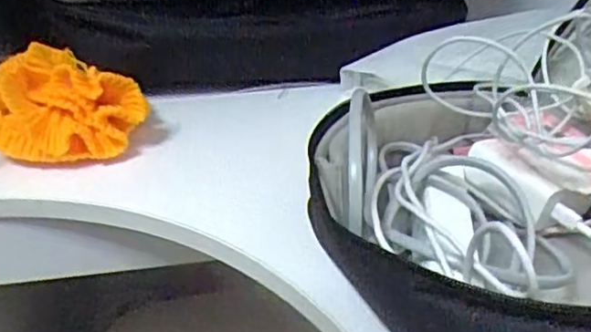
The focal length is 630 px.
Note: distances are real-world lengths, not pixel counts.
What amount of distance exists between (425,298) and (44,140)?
32.6cm

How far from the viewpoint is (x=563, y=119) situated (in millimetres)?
412

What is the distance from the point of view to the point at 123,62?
0.592 m

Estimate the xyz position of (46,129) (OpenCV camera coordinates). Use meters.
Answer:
(-0.193, -0.029, 0.487)

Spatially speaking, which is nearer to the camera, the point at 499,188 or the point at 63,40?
the point at 499,188

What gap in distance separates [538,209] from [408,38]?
0.831ft

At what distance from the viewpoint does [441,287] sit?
275 millimetres

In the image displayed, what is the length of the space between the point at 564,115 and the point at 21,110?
382 mm

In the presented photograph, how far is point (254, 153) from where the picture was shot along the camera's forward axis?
2.238ft

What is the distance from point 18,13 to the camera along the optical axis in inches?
23.86

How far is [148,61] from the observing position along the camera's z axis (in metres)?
0.597

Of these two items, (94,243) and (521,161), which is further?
(94,243)

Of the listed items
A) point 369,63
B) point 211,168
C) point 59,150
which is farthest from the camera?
point 211,168

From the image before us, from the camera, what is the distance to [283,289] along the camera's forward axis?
1.266ft

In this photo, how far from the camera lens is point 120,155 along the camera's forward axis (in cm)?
50.5

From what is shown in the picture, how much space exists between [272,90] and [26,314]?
1.487 ft

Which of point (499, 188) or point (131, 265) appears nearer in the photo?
point (499, 188)

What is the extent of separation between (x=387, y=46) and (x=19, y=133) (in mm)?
330

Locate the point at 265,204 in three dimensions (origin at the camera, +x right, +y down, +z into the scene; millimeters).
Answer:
(-35, 45, 727)

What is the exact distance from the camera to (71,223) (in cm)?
49.1

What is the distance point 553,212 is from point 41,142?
1.191ft

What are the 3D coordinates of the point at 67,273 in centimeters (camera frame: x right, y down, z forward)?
(-19.0, 8.9, 52.5)

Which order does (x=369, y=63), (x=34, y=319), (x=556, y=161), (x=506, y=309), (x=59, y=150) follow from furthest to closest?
(x=34, y=319) → (x=369, y=63) → (x=59, y=150) → (x=556, y=161) → (x=506, y=309)
